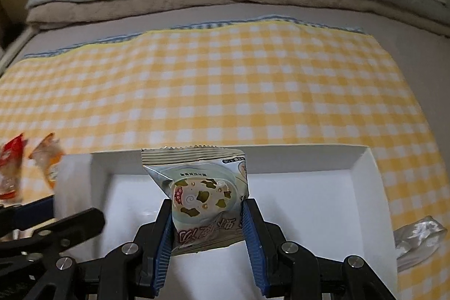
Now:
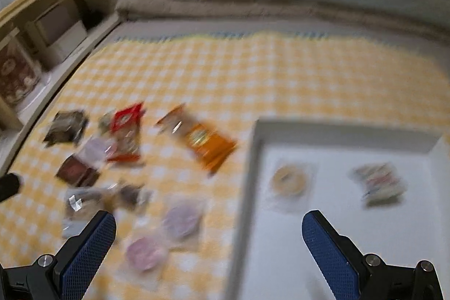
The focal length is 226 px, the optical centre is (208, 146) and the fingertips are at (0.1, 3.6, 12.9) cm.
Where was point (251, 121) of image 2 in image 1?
[108, 147]
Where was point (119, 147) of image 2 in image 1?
[2, 184]
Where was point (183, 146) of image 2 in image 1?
[46, 180]
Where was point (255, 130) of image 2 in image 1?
[91, 164]
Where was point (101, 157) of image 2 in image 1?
out of view
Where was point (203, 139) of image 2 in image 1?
[57, 175]
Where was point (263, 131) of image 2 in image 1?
[105, 164]
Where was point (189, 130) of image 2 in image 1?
[49, 163]
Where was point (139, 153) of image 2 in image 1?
[17, 189]
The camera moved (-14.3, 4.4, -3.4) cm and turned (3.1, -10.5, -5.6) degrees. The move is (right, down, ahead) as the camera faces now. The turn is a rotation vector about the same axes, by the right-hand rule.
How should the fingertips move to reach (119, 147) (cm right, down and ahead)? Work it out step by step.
Match in image 1: (2, 184)
Lens distortion: too large to triangulate
Depth by eye ≈ 32.2 cm
Right of the camera ≈ -13.4 cm
Down from the camera ≈ 0.2 cm
Offset = (right, down, depth) − fingertips = (-13.4, 0.2, 32.2) − (0.1, 3.6, 12.9) = (-13.5, -3.4, 19.3) cm
Between the fingers? no
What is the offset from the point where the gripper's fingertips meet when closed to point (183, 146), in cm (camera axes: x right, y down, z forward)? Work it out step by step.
Match in image 1: (46, 180)
Lens distortion: too large to triangulate
Depth by eye ≈ 32.9 cm
Right of the camera = (x − centre x) × depth ÷ focal length = (183 − 208) × 32.9 ÷ 226 = -3.6 cm
Down from the camera = (y − centre y) × depth ÷ focal length = (146 − 146) × 32.9 ÷ 226 = 0.0 cm
Offset = (right, down, depth) − fingertips = (-3.6, 0.0, 32.9) − (0.1, 3.6, 12.9) = (-3.7, -3.6, 20.0) cm
Between the fingers? no
